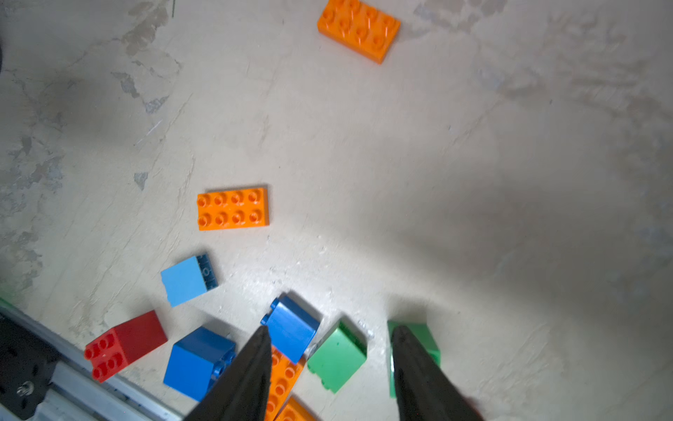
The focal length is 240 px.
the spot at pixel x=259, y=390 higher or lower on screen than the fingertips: Lower.
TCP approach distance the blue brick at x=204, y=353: 60 millimetres.
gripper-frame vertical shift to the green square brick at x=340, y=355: 91 millimetres down.
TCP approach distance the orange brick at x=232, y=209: 125 millimetres.
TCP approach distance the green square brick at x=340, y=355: 55 millimetres.
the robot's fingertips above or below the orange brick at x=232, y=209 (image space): Below.
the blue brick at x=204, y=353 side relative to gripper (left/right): Left.
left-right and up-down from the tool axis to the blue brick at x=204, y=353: 105 millimetres left, 96 millimetres down.
